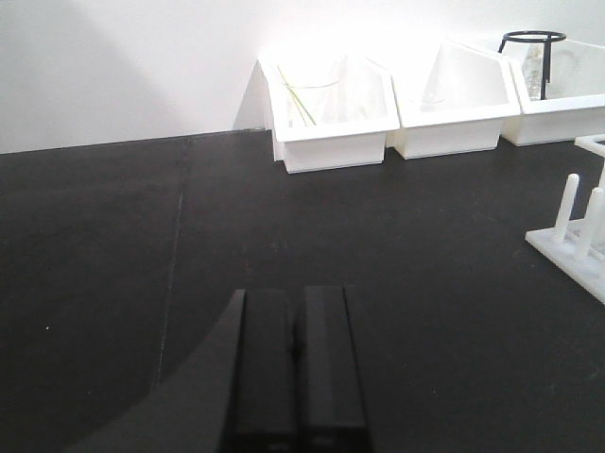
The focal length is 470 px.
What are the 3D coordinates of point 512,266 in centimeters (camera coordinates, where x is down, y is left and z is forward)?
(5.4, -19.2, 40.5)

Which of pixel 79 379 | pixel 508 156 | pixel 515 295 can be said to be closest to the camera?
pixel 79 379

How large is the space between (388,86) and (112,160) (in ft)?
1.321

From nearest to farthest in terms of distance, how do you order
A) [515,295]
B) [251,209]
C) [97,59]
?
[515,295] < [251,209] < [97,59]

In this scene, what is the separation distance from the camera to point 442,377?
307mm

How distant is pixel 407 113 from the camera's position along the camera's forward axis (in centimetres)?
57.1

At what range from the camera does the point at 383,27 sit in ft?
2.406

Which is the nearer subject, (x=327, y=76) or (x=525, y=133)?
(x=525, y=133)

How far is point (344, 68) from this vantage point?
0.739 meters

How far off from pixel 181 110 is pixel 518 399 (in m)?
0.622

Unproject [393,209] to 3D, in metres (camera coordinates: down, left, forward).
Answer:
(0.005, -0.113, 0.507)

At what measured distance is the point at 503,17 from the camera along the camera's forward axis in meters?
0.751

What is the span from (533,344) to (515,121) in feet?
1.245

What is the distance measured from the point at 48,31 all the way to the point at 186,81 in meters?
0.200

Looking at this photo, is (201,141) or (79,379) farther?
(201,141)

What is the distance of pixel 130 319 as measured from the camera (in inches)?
14.83

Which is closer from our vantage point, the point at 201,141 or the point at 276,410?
the point at 276,410

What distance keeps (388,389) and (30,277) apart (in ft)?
1.449

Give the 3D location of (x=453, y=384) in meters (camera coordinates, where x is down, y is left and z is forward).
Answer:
(0.116, -0.105, 0.302)

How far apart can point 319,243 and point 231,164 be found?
0.238 meters

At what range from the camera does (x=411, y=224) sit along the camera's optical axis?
0.477 meters

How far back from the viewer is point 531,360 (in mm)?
314

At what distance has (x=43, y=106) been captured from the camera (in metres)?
0.717
